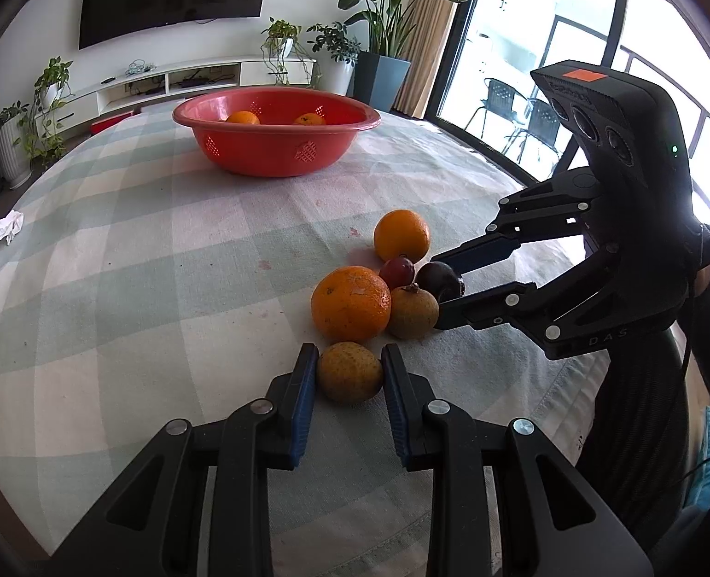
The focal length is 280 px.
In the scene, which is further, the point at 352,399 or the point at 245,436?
the point at 352,399

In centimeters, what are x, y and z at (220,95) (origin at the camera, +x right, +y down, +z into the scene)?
(-14.9, -21.5, 23.7)

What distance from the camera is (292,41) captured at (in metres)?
1.33

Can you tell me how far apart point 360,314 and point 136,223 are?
175mm

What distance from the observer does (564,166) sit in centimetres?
148.2

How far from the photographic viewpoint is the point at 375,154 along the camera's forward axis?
30.4 cm

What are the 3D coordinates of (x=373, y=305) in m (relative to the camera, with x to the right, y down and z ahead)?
(0.008, 0.008, 0.123)

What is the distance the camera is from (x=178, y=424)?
65 millimetres

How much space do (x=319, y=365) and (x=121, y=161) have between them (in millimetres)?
309

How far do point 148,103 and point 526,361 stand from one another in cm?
224.5

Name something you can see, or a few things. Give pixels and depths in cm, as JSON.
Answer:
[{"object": "round table", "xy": [151, 271], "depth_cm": 13.7}, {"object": "small round yellow-brown fruit", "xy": [350, 371], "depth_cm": 10.5}]

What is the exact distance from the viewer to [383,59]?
1.61 meters

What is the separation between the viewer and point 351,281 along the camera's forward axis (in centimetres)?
12.6

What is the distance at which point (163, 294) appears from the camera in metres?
0.13

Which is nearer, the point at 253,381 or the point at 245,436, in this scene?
the point at 245,436

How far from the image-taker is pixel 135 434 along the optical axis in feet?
0.27

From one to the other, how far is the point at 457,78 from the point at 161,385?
306.2cm

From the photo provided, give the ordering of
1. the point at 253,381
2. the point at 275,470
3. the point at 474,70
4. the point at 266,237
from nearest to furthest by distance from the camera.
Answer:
the point at 275,470 < the point at 253,381 < the point at 266,237 < the point at 474,70
